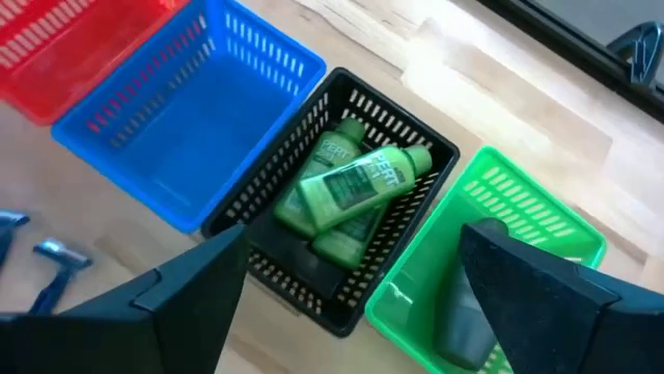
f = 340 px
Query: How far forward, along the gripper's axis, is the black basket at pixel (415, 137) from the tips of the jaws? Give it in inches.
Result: 6.2 inches.
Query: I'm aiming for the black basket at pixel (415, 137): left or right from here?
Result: Right.
